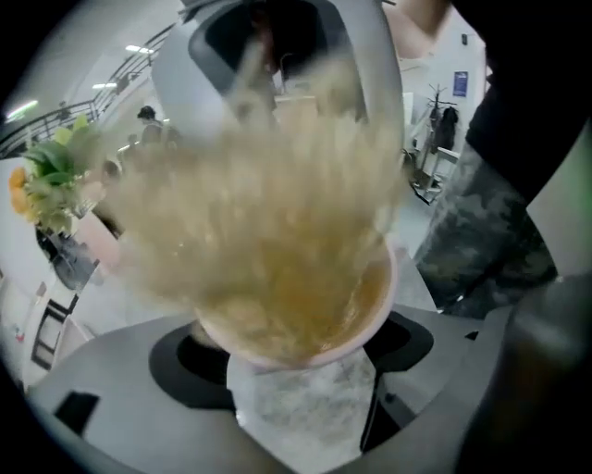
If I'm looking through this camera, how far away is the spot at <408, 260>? It's roughly 5.7 inches from the lens.
